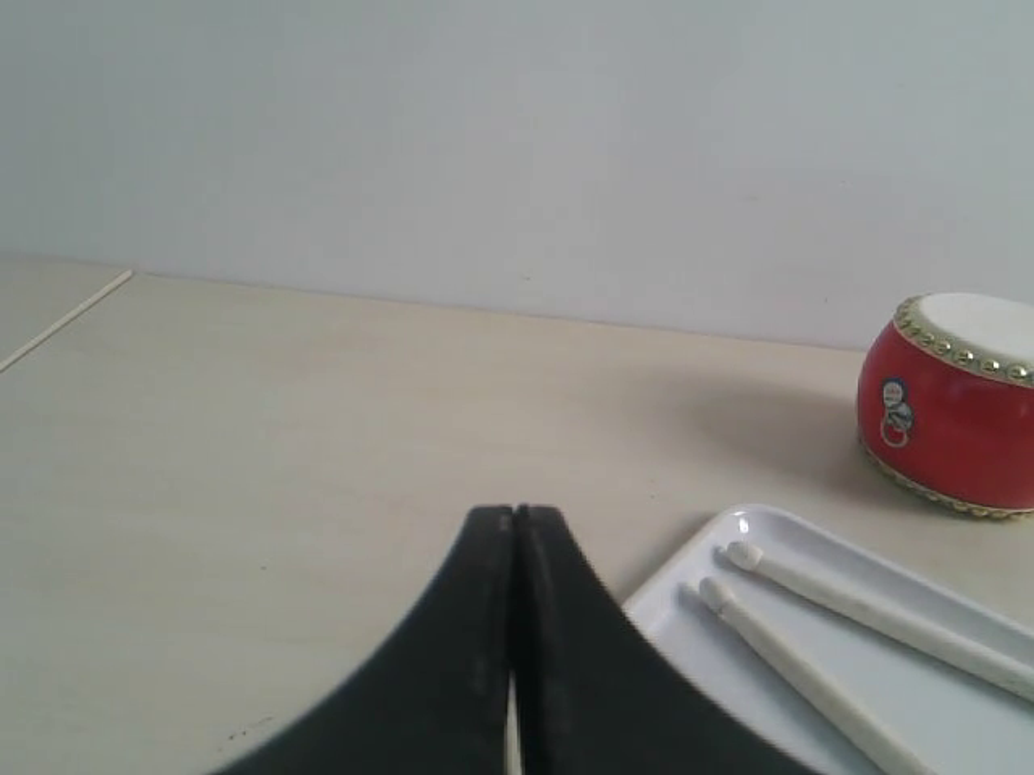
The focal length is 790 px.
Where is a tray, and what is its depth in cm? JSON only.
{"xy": [970, 735], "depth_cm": 34.6}
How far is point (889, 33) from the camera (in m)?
0.574
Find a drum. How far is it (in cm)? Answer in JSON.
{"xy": [954, 404], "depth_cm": 46.1}
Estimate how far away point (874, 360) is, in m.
0.516
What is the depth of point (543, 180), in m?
0.645
